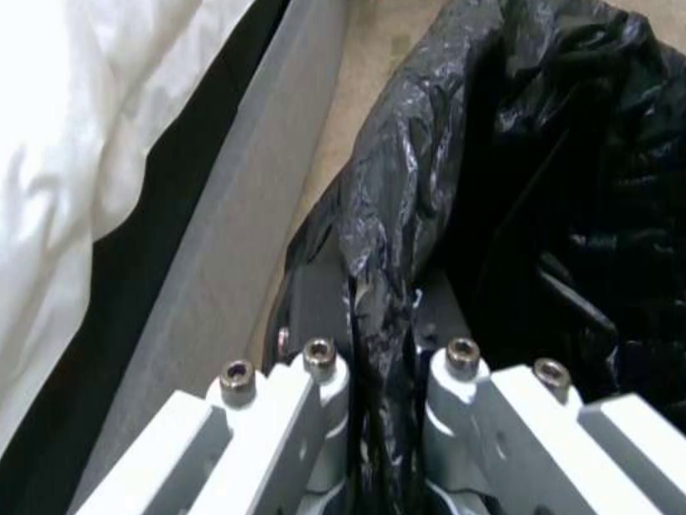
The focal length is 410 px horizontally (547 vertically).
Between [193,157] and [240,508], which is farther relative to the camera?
[193,157]

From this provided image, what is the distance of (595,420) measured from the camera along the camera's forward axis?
0.259 feet

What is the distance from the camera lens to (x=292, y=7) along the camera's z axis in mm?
787

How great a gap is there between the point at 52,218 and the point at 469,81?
24.5 cm

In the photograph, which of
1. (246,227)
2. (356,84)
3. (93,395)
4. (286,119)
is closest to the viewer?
(93,395)

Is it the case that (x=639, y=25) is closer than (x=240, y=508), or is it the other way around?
(x=240, y=508)

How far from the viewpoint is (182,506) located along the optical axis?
2.82 inches

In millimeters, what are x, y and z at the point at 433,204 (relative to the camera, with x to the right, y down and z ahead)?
(24, -11, 111)

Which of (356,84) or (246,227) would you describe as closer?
(246,227)

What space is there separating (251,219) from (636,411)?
547 millimetres

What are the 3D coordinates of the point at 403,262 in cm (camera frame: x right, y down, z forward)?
(1.5, 0.1, 10.5)

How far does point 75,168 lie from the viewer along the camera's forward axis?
0.256 metres

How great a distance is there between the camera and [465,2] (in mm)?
136

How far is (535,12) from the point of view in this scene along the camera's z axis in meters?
0.134

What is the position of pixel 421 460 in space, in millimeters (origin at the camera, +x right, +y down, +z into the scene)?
(19, 36, 98)

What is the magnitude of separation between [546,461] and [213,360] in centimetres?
48.1

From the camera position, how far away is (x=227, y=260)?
530 mm

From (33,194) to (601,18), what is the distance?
0.281 metres

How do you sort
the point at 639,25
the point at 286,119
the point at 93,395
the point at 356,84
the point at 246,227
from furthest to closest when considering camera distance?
the point at 356,84, the point at 286,119, the point at 246,227, the point at 93,395, the point at 639,25

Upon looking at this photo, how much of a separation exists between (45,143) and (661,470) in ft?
0.964

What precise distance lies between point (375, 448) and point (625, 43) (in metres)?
0.128

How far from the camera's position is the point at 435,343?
0.317ft

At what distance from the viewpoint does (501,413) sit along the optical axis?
0.080 meters
